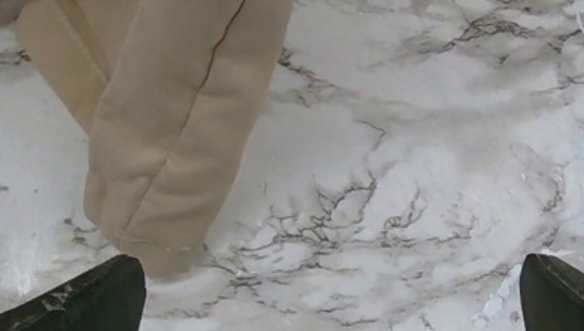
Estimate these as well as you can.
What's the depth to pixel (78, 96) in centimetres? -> 31.8 centimetres.
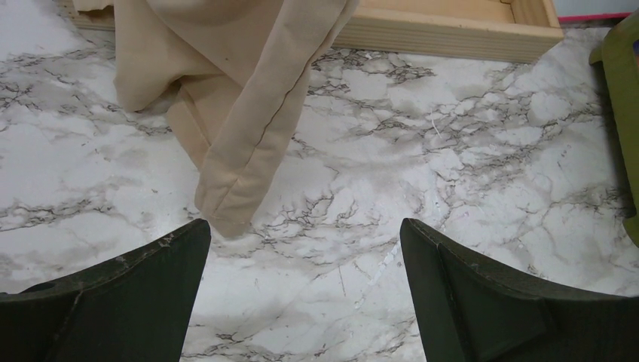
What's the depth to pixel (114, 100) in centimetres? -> 32.4 centimetres.
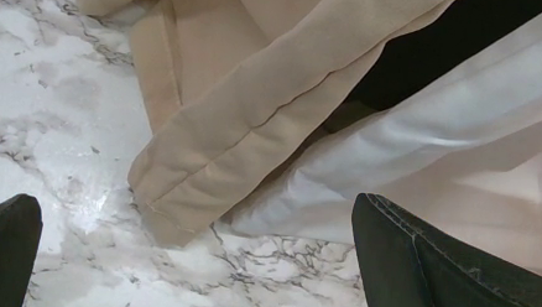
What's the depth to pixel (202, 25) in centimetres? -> 34.2 centimetres.
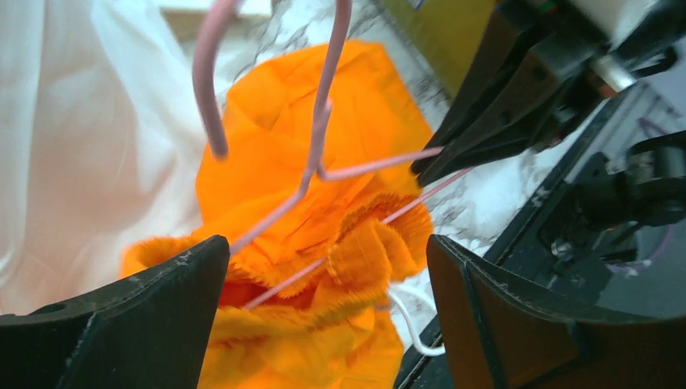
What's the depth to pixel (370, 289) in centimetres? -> 21.9 centimetres.
